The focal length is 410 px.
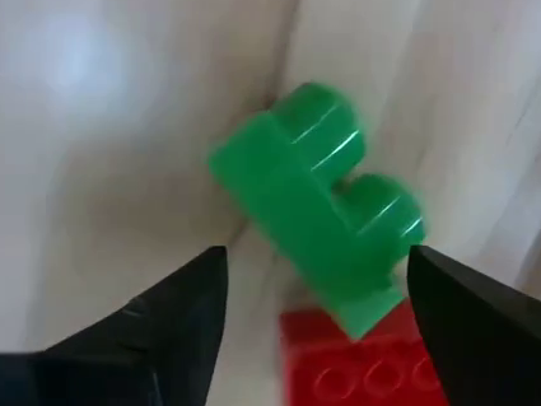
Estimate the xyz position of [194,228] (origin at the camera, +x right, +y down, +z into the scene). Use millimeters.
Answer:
(-25, 8, 135)

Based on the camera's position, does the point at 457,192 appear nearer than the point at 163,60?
No

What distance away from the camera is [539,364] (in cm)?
6.0

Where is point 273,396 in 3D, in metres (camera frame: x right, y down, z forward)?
(0.001, 0.072, 0.156)

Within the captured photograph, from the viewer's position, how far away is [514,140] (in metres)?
0.146

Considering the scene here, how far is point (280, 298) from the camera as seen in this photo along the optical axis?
0.146m

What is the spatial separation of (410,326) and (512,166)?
7.1 cm

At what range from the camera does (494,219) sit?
15.2cm

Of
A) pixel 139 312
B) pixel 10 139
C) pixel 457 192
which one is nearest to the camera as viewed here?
pixel 139 312

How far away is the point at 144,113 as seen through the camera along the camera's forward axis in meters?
0.125

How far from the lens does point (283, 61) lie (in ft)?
0.417

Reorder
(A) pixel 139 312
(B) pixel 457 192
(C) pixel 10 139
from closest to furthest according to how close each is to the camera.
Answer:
1. (A) pixel 139 312
2. (C) pixel 10 139
3. (B) pixel 457 192

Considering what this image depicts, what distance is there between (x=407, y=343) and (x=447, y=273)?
2.18 inches

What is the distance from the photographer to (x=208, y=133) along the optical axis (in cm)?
12.9

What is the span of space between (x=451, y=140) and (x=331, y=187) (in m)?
0.059

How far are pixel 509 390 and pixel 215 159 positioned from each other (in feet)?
0.250

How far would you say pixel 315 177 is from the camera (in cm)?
10.3

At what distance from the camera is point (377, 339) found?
0.130 meters

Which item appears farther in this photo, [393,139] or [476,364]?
[393,139]

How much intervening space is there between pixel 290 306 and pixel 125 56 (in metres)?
0.097

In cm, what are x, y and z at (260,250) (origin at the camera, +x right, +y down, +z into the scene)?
(-0.3, 1.6, 14.1)

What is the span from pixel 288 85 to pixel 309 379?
0.302 feet

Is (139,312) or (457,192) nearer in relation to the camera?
(139,312)
